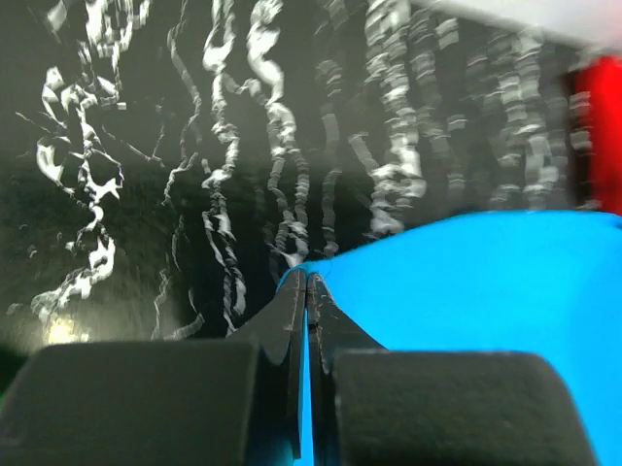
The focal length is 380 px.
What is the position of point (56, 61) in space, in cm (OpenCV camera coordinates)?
(-18.0, -12.4, 26.4)

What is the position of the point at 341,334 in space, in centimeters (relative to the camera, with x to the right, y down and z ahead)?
(0.7, 2.3, 8.8)

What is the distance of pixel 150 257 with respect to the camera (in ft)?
0.93

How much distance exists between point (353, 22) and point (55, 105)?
27.0cm

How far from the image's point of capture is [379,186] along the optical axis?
371 mm

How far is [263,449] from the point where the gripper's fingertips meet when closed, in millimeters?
102

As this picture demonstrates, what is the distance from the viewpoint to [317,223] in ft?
1.12

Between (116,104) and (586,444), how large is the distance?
0.32 metres

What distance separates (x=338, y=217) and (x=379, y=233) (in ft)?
0.15

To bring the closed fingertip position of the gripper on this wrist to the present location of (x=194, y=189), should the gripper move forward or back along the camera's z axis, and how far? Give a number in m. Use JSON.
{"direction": "forward", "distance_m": 0.150}

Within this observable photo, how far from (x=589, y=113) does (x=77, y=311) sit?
636mm

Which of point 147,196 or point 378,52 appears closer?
point 147,196

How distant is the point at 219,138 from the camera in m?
0.31

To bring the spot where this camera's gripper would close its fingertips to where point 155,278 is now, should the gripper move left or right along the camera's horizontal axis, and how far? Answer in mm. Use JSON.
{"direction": "left", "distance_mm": 116}

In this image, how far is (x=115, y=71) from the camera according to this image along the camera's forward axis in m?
0.28

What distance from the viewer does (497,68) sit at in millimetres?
448

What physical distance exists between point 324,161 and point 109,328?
0.22 m

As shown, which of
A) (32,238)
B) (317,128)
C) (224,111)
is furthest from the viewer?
(317,128)

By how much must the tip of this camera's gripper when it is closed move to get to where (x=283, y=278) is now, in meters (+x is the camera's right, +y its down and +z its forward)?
(-0.023, 0.016, 0.176)

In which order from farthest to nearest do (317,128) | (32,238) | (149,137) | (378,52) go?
(378,52)
(317,128)
(149,137)
(32,238)

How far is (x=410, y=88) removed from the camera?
15.46 inches

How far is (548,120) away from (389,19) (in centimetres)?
25.6

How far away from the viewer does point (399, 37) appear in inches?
15.37

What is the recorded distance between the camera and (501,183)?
0.44 metres

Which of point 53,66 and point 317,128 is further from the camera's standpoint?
point 317,128

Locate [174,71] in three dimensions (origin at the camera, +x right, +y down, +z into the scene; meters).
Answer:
(-0.109, -0.131, 0.297)
